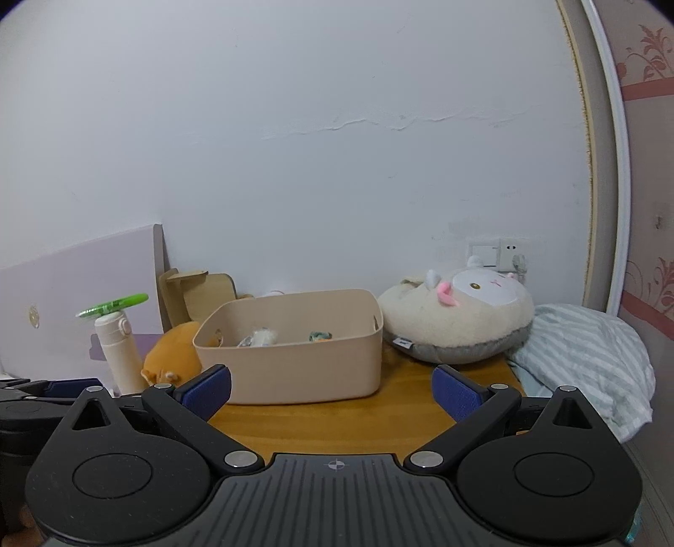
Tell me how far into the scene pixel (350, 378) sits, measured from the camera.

It's about 445 millimetres away.

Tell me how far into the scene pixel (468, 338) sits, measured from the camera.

It's about 449 millimetres away.

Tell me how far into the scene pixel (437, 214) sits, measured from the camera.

It's about 687 millimetres away.

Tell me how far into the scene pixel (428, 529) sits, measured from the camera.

It's about 39 millimetres away.

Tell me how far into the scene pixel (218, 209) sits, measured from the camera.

It's about 724 millimetres away.

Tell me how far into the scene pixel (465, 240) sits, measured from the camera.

It's about 700 millimetres away.

